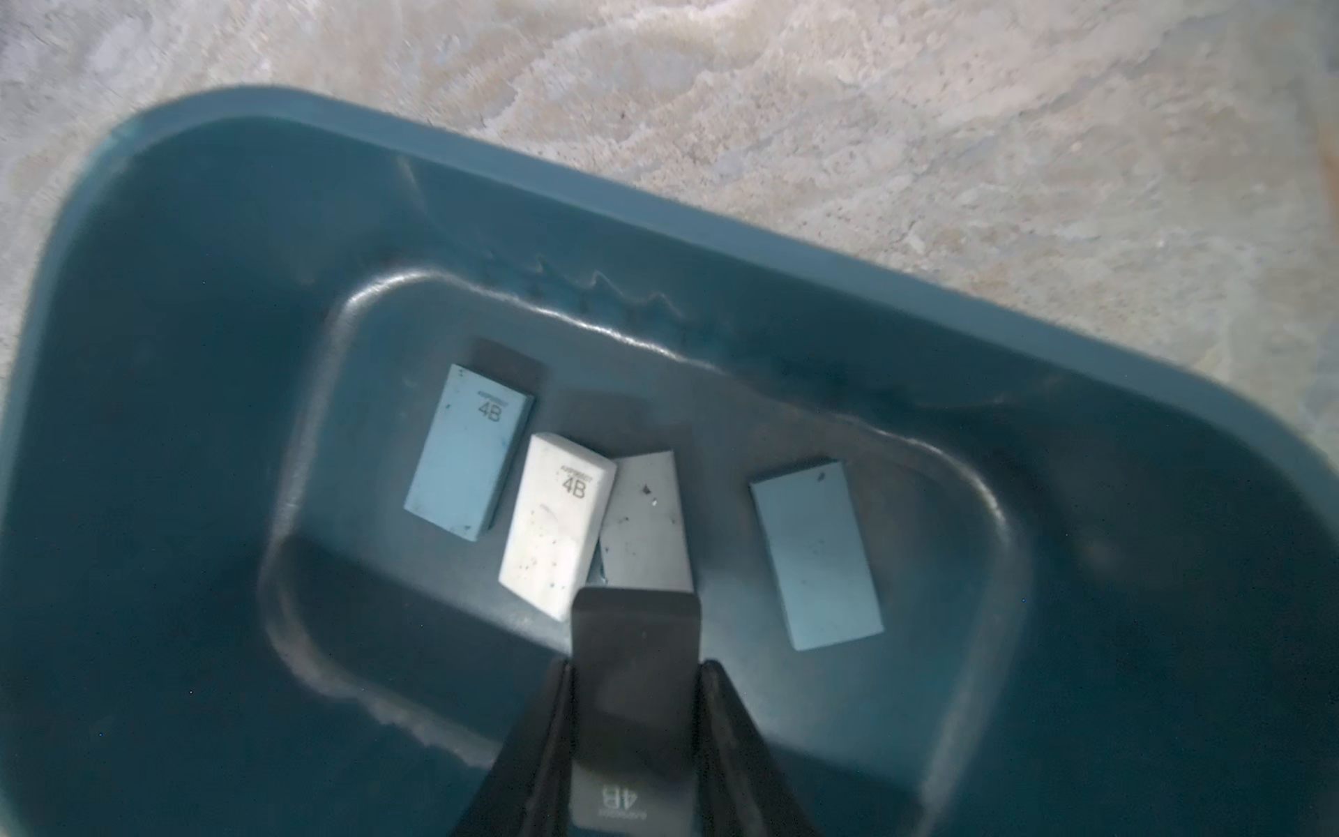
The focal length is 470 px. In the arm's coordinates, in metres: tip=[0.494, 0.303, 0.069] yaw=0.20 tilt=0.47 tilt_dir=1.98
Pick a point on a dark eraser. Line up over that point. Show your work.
Dark eraser: at (634, 624)
Spot straight below the gripper: (643, 686)
Error right in the image ≈ -0.001 m
Error up in the image ≈ 0.015 m
Image right, in the arm's axes = (cos(yaw), sin(yaw)) = (cos(0.20), sin(0.20)) = (0.980, 0.199)
Image up, in the arm's axes = (-sin(yaw), cos(yaw)) = (-0.199, 0.980)
Move = error right · image right + error up · image up = -0.001 · (0.980, 0.199) + 0.015 · (-0.199, 0.980) = (-0.004, 0.015) m
Target = tip + move = (0.494, 0.303) + (-0.004, 0.015) = (0.490, 0.318) m
Length of the move = √((-0.004)² + 0.015²) = 0.016 m
Lined up before the move (within 0.02 m)? 0.016 < 0.02, so yes
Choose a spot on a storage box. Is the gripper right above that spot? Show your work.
Storage box: at (181, 326)
Spot straight below the gripper: (643, 686)
Error right in the image ≈ -0.113 m
Error up in the image ≈ 0.070 m
Image right, in the arm's axes = (cos(yaw), sin(yaw)) = (cos(0.20), sin(0.20)) = (0.980, 0.199)
Image up, in the arm's axes = (-sin(yaw), cos(yaw)) = (-0.199, 0.980)
Move = error right · image right + error up · image up = -0.113 · (0.980, 0.199) + 0.070 · (-0.199, 0.980) = (-0.125, 0.046) m
Target = tip + move = (0.494, 0.303) + (-0.125, 0.046) = (0.369, 0.349) m
Length of the move = √((-0.125)² + 0.046²) = 0.133 m
Lined up (within 0.02 m)? 0.133 ≥ 0.02, so no
